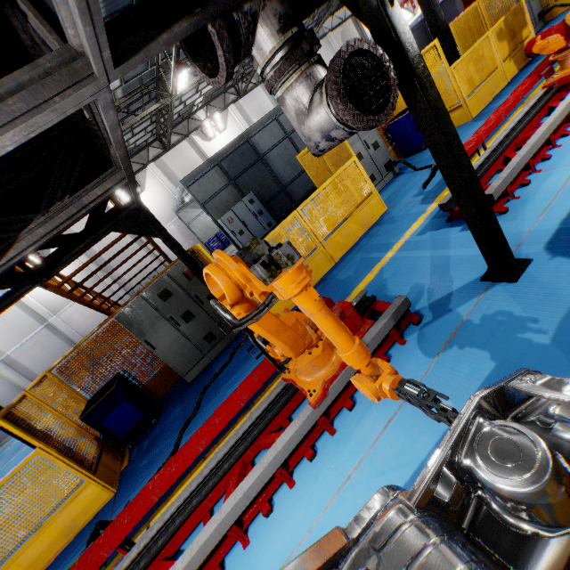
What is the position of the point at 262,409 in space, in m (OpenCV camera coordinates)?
(-0.28, 1.52, 3.49)

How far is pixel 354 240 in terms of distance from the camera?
664 centimetres

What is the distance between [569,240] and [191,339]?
21.2 ft

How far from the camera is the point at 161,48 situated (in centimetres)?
175

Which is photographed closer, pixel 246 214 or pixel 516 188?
pixel 516 188

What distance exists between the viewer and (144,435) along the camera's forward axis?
602 cm

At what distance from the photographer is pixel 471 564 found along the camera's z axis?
0.86 m

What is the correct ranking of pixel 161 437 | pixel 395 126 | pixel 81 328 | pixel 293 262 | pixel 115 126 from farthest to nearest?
pixel 81 328, pixel 395 126, pixel 161 437, pixel 115 126, pixel 293 262

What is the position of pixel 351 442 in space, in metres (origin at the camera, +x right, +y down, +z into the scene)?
(0.66, 1.56, 2.83)

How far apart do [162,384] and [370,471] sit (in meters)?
5.98

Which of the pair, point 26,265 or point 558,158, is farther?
point 26,265

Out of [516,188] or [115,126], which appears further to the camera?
[516,188]

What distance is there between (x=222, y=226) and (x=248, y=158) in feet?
11.9

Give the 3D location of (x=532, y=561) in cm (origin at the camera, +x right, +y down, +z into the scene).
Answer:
(93, 104, 107)

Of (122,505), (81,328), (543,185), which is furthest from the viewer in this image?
(81,328)

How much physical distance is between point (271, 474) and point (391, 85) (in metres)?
3.56

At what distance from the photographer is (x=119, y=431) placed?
5746 millimetres

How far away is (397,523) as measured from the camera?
101cm

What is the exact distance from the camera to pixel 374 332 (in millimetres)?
3238

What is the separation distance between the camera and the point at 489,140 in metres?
6.18

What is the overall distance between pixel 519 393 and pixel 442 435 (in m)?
1.16

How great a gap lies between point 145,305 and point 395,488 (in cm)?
599

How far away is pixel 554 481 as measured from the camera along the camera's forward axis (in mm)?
1019
